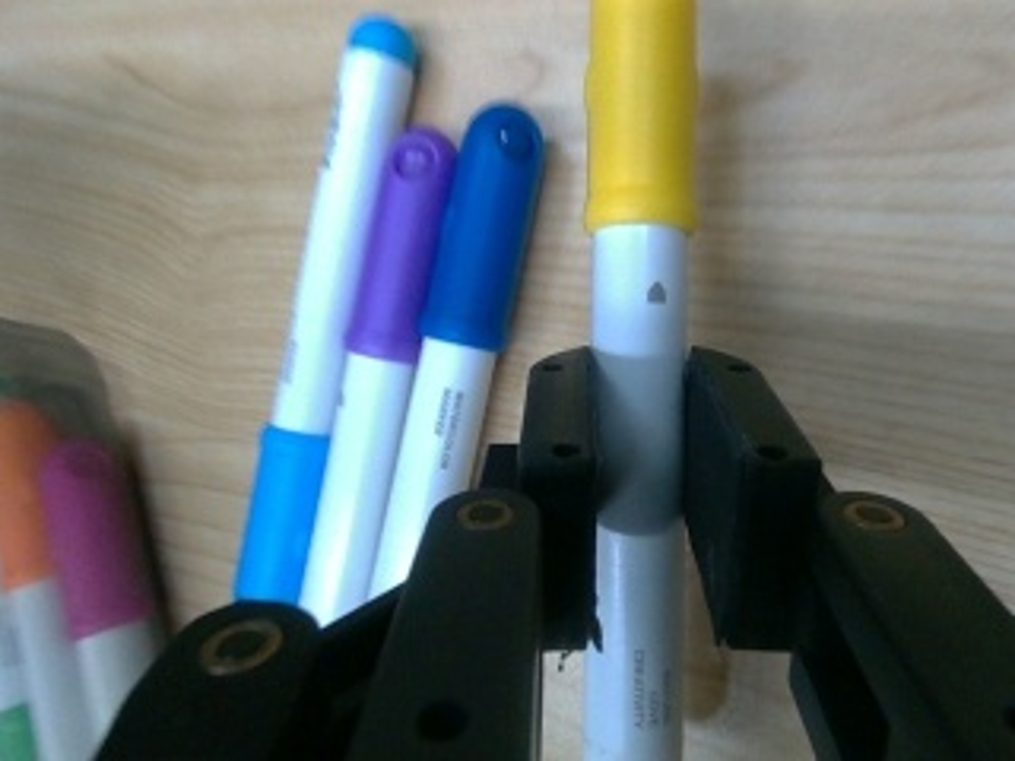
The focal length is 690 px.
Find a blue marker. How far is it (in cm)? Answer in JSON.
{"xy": [499, 175], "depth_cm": 12.8}
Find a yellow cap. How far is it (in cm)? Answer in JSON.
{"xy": [648, 109], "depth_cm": 8.9}
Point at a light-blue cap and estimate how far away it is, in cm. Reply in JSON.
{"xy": [375, 33], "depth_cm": 14.3}
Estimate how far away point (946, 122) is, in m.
0.11
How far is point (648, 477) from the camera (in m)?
0.09
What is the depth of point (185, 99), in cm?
18.3
